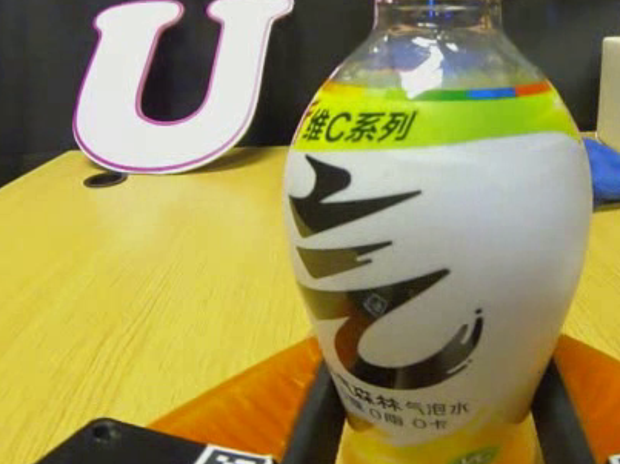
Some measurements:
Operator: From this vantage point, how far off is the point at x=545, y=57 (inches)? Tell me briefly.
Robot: I'd say 22.8 in.
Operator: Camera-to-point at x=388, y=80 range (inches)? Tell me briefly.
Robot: Close to 3.0 in.
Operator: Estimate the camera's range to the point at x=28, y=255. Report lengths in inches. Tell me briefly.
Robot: Estimated at 15.7 in.
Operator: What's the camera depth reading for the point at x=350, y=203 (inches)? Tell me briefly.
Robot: Somewhere near 3.1 in.
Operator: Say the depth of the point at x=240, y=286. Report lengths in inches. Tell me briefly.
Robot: The camera is 14.0 in from the point at x=240, y=286.
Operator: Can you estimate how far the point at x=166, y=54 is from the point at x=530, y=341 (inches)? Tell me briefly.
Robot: Close to 27.1 in.
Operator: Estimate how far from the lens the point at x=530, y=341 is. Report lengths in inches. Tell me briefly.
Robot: That's 3.5 in.
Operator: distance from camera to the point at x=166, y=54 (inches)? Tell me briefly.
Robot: Maybe 25.6 in.
